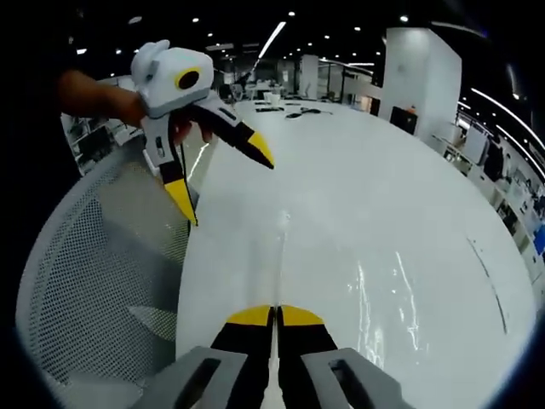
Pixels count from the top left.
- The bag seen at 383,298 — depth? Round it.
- 0.18 m
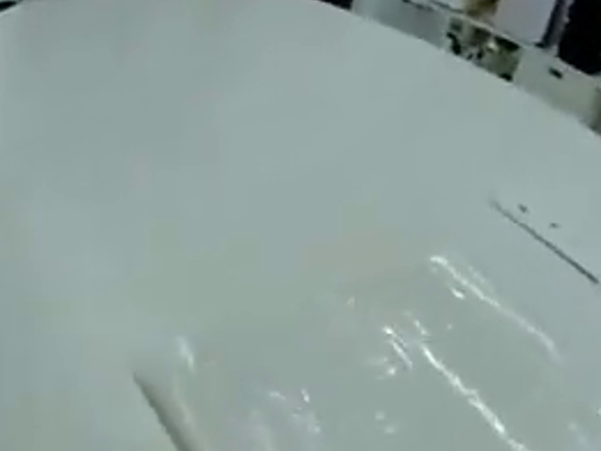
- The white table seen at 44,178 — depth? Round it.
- 0.31 m
